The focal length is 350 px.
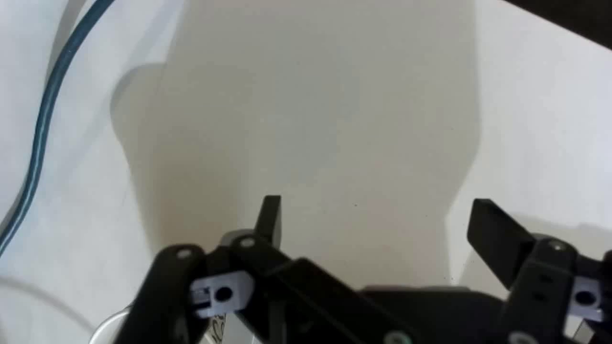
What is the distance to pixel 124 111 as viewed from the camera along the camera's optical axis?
1.022ft

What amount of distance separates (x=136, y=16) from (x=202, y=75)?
7.1 cm

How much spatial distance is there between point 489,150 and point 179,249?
29.9 centimetres

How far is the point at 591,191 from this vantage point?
0.329m

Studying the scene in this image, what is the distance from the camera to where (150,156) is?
0.320 m

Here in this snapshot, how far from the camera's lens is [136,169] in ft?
1.056

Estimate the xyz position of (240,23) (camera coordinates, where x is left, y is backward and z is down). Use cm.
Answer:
(5.7, -29.8, -12.7)

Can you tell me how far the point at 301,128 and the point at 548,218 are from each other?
0.249 meters

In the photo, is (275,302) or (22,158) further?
(22,158)

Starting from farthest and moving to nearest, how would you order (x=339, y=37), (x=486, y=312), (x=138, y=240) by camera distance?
(x=138, y=240) > (x=339, y=37) > (x=486, y=312)

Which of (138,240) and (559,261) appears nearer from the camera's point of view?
(559,261)

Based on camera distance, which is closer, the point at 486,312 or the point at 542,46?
the point at 486,312

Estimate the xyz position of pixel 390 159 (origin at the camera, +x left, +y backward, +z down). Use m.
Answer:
(-0.076, -0.323, -0.013)

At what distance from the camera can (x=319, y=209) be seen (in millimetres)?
332

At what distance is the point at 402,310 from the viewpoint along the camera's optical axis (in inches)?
3.48

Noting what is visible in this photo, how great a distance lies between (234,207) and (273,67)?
0.439ft

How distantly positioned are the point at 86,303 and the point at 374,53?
363 millimetres

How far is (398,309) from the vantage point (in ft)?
0.291

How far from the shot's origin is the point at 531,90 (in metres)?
0.310

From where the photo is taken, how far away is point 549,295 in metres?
0.086

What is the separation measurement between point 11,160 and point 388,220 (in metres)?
0.351

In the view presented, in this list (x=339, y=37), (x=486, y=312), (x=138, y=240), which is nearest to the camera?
(x=486, y=312)

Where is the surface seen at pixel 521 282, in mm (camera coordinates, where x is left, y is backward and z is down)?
(-55, -91, 28)
